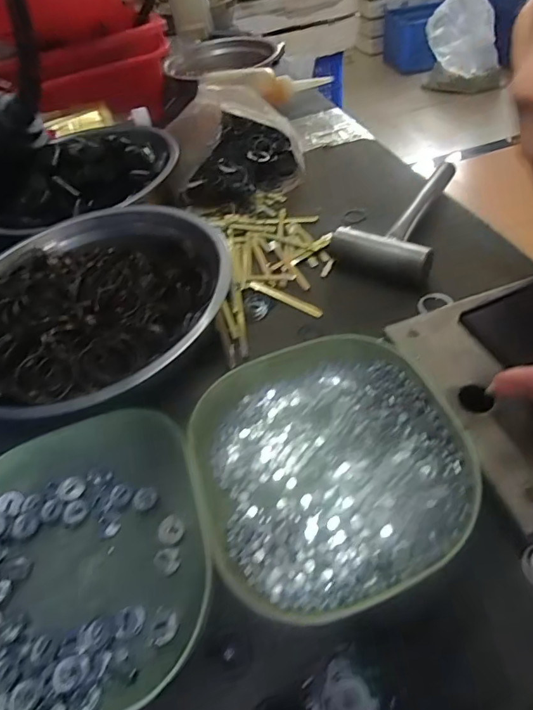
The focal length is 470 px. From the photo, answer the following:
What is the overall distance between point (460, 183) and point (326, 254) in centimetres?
193.4

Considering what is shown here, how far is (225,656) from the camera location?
22.5 cm

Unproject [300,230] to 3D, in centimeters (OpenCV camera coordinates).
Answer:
(3.6, -12.1, 43.2)

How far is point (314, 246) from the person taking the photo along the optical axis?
1.339 feet

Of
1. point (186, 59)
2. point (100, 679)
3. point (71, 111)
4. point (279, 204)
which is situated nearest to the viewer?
point (100, 679)

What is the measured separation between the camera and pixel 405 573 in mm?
219

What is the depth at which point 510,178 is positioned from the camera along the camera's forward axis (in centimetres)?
194.9

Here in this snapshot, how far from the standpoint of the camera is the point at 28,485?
292 mm

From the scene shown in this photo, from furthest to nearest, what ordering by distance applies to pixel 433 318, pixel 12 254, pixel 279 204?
pixel 279 204, pixel 12 254, pixel 433 318

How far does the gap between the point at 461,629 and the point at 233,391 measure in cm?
17.1

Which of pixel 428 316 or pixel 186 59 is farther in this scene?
pixel 186 59

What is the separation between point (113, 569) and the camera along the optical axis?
0.256 m

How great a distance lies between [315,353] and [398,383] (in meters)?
0.056

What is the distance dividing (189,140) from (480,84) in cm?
243.4

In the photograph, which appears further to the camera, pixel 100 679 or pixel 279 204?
pixel 279 204

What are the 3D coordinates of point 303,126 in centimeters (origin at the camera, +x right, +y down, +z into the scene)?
(5.1, -29.6, 57.9)

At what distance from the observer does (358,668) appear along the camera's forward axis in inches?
8.10

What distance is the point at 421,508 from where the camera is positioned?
242mm

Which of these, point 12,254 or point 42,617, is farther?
point 12,254

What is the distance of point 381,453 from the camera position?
269mm

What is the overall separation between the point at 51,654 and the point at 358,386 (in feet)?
0.694

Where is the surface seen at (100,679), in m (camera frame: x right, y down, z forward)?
(-0.073, 0.145, 0.223)

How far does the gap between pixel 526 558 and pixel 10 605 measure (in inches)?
10.23
